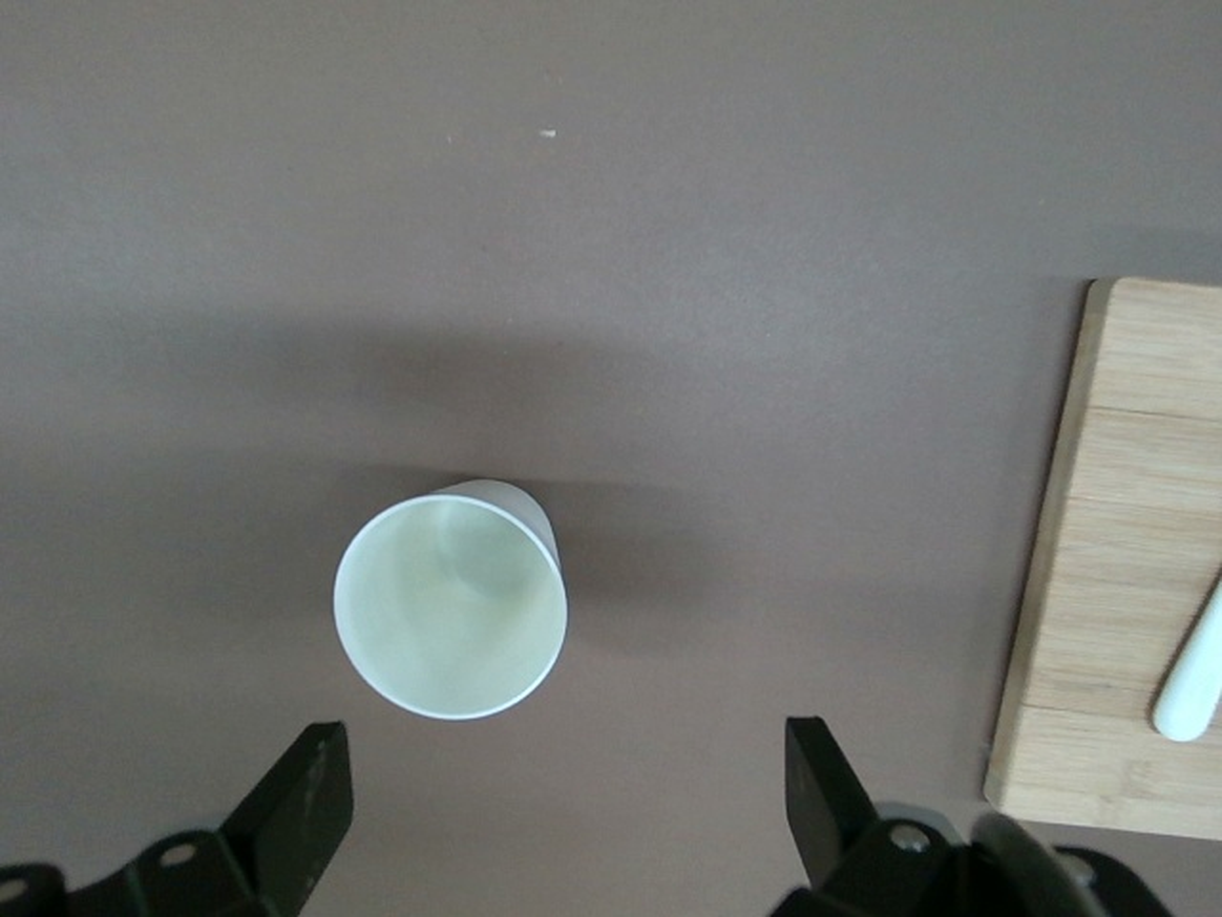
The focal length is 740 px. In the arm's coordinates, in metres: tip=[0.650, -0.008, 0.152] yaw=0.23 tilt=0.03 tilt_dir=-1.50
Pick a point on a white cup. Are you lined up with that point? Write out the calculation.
White cup: pixel (451, 606)
Spot straight below the gripper: (588, 545)
Error right in the image: about -0.055 m
Error up in the image: about -0.019 m
Image right, in the arm's axes = (cos(yaw), sin(yaw)) = (cos(0.23), sin(0.23)) = (0.974, 0.228)
Image up, in the arm's axes = (-sin(yaw), cos(yaw)) = (-0.228, 0.974)
Move = error right * image right + error up * image up = -0.055 * (0.974, 0.228) + (-0.019) * (-0.228, 0.974) = (-0.049, -0.031) m
Target = tip + move = (0.650, -0.008) + (-0.049, -0.031) = (0.601, -0.039) m
Length of the move = sqrt((-0.049)^2 + (-0.031)^2) = 0.058 m
Lined up (within 0.02 m)? 0.058 >= 0.02, so no
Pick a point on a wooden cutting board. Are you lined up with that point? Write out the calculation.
Wooden cutting board: pixel (1127, 562)
Spot straight below the gripper: (588, 545)
Error right in the image: about 0.227 m
Error up in the image: about -0.006 m
Image right, in the arm's axes = (cos(yaw), sin(yaw)) = (cos(0.23), sin(0.23)) = (0.974, 0.228)
Image up, in the arm's axes = (-sin(yaw), cos(yaw)) = (-0.228, 0.974)
Move = error right * image right + error up * image up = 0.227 * (0.974, 0.228) + (-0.006) * (-0.228, 0.974) = (0.222, 0.046) m
Target = tip + move = (0.650, -0.008) + (0.222, 0.046) = (0.872, 0.038) m
Length of the move = sqrt(0.222^2 + 0.046^2) = 0.227 m
Lined up (within 0.02 m)? 0.227 >= 0.02, so no
